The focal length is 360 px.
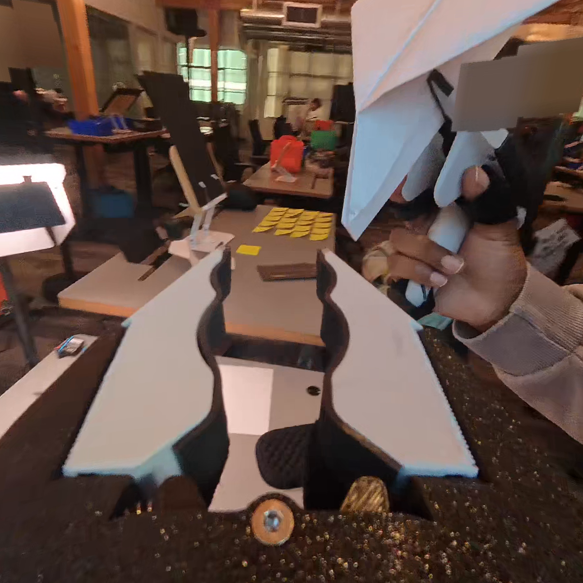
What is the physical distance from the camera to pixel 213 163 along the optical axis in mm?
1430

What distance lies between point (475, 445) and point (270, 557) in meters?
0.042

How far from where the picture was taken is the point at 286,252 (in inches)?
56.02

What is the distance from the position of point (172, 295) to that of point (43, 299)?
2.852m

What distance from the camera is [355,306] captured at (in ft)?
0.341

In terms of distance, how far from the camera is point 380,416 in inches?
2.87

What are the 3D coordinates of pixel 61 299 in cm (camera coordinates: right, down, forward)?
(-63.3, 2.2, 97.4)

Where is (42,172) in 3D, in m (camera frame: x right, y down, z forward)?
(-0.385, -0.185, 0.548)

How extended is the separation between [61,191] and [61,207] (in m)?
0.026

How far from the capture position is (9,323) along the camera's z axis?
85.06 inches

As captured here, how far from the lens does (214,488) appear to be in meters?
0.648

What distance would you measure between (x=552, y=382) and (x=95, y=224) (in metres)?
4.207

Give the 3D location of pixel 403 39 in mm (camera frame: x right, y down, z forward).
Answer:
(61, -138, 201)

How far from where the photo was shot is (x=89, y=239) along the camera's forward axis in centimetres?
343.4

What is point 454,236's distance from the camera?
0.279 m

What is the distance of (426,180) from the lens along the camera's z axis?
0.894 ft

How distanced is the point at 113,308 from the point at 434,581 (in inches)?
41.06
